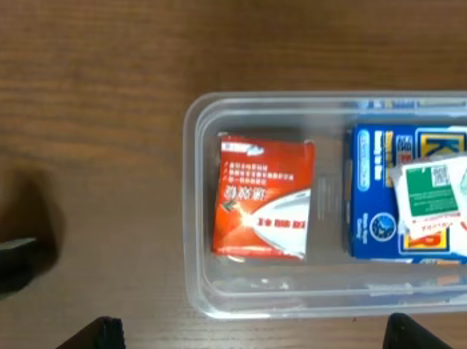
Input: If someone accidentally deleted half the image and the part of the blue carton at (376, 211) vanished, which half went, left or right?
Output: right
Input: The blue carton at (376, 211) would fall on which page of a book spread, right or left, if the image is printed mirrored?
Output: left
